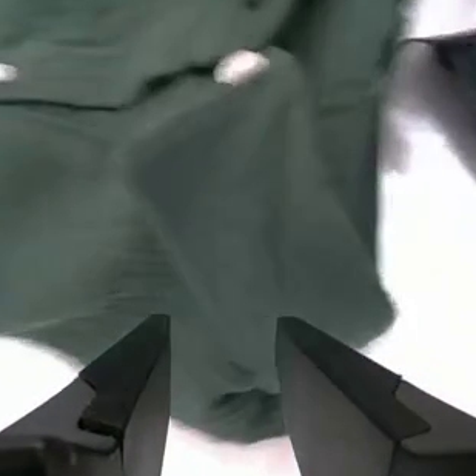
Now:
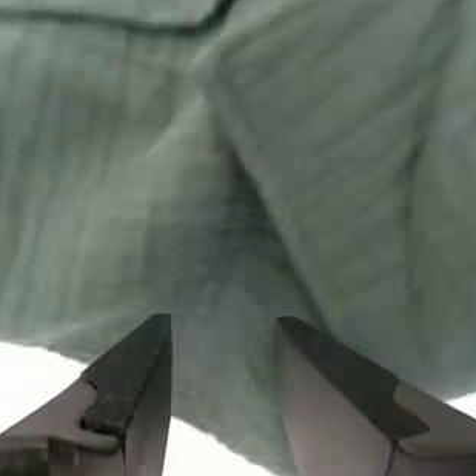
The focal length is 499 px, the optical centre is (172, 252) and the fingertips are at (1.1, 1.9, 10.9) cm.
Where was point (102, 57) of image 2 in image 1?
[57, 131]
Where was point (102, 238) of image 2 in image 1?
[71, 255]
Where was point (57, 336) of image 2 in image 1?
[34, 329]
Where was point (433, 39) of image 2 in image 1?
[269, 138]
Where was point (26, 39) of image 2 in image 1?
[3, 120]
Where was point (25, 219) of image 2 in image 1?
[12, 243]
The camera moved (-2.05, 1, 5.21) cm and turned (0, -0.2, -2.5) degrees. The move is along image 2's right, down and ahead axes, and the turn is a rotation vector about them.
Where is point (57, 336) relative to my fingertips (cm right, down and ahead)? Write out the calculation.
Same point in image 1: (34, 329)
Lens distortion: small
Corrected for the turn = (34, 329) rotated by (0, 0.2, 2.5) degrees = (33, 323)
Parallax in x = 33 - 57 = -24 px
Pixels from centre = 33 - 172 = -139 px
Depth = (focal length * move right - pixels from centre * move ahead) / parallax = (499 * (-2.05) - (-139) * 5.21) / (-24) = (-1022.95 - (-724.19)) / (-24) = -298.76 / (-24) = 12.4 cm
Right of the camera = (x - centre x) * depth / focal length = (57 - 172) * 12.4 / 499 = -2.9 cm
Down from the camera = (y - centre y) * depth / focal length = (336 - 252) * 12.4 / 499 = 2.1 cm
Offset = (right, down, depth) - fingertips = (-2.9, 2.1, 12.4) - (1.1, 1.9, 10.9) = (-4.0, 0.2, 1.5) cm
Between the fingers? maybe
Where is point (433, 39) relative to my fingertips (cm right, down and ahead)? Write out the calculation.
Same point in image 1: (269, 138)
Lens distortion: small
Corrected for the turn = (269, 138) rotated by (0, 0.2, 2.5) degrees = (276, 142)
Parallax in x = 276 - 433 = -157 px
Pixels from centre = 276 - 172 = 104 px
Depth = (focal length * move right - pixels from centre * move ahead) / parallax = (499 * (-2.05) - 104 * 5.21) / (-157) = (-1022.95 - 541.84) / (-157) = -1564.79 / (-157) = 10.0 cm
Right of the camera = (x - centre x) * depth / focal length = (433 - 172) * 10.0 / 499 = 5.2 cm
Down from the camera = (y - centre y) * depth / focal length = (39 - 252) * 10.0 / 499 = -4.3 cm
Offset = (right, down, depth) - fingertips = (5.2, -4.3, 10.0) - (1.1, 1.9, 10.9) = (4.1, -6.2, -0.9) cm
Between the fingers? no
